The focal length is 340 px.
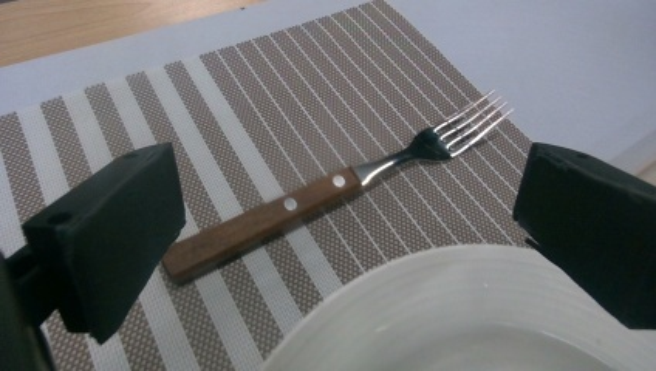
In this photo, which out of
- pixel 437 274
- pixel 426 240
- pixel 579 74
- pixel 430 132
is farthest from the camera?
pixel 579 74

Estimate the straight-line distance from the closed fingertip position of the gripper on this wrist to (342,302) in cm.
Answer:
4.6

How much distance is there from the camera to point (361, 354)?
115 mm

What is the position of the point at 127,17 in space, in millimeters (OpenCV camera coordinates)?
(-135, -113, 224)

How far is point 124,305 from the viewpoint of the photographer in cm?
6.6

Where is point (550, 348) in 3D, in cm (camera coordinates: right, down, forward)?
(8.6, 6.3, 12.9)

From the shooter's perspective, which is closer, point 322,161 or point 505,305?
point 505,305

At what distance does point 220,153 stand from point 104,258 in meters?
0.125

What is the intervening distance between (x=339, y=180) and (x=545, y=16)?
0.261 m

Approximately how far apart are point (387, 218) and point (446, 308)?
5.8cm

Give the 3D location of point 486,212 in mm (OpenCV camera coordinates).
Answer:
(87, 15, 183)

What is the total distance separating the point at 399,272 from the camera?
0.124 m

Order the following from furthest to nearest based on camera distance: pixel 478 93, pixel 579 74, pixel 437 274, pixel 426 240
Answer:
pixel 579 74, pixel 478 93, pixel 426 240, pixel 437 274

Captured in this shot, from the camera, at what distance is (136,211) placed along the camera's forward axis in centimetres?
6.9

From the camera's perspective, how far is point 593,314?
13.0cm

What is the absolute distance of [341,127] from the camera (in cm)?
20.0

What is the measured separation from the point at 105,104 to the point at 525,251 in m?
0.222

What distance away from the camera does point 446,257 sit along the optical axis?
0.129m

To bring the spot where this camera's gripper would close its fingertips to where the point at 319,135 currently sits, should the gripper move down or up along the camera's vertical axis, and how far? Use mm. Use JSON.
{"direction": "up", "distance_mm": 25}

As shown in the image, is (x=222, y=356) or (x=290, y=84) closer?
(x=222, y=356)

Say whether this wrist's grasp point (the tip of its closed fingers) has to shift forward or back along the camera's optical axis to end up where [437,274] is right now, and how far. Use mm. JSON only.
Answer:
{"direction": "forward", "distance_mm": 19}

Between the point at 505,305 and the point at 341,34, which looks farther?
the point at 341,34

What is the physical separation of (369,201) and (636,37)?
29.7 centimetres

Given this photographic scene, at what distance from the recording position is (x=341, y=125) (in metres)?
0.200

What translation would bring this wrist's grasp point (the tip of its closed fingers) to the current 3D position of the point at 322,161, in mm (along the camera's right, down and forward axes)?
(-8, -9, 79)

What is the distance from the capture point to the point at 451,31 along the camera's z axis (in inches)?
10.24

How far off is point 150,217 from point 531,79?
0.876 ft
